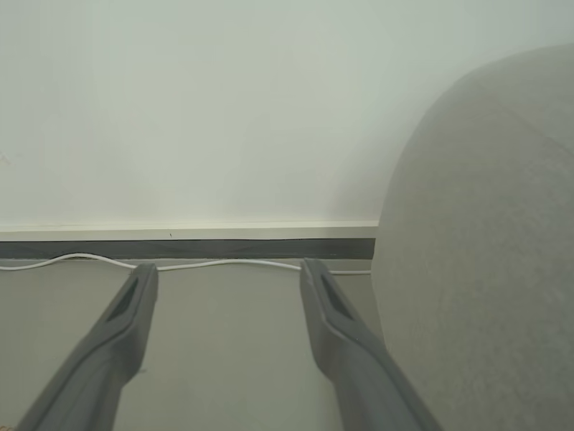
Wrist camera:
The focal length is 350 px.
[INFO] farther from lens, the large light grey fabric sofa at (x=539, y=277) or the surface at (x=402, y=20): the surface at (x=402, y=20)
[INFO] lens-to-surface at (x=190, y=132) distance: 489mm
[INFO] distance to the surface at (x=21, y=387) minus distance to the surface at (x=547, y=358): 250mm
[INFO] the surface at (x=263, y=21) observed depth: 413mm
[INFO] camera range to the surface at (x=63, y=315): 506mm
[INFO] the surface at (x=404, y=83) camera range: 464mm
